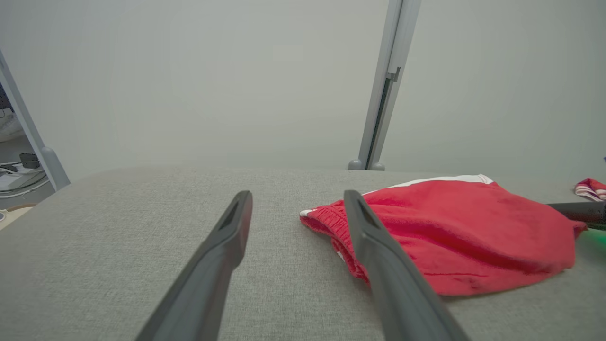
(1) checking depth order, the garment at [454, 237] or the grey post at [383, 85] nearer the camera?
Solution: I'd say the garment.
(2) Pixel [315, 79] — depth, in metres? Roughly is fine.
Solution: I'd estimate 0.60m.
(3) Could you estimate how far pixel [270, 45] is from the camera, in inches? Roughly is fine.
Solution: Pixel [270, 45] sits about 22in away.
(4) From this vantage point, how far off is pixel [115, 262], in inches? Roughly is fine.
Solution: Estimated at 8in.
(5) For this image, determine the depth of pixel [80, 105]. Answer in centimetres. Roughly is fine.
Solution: 61cm from the camera.
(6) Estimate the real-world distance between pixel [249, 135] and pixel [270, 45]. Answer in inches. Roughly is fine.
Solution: Close to 10in.
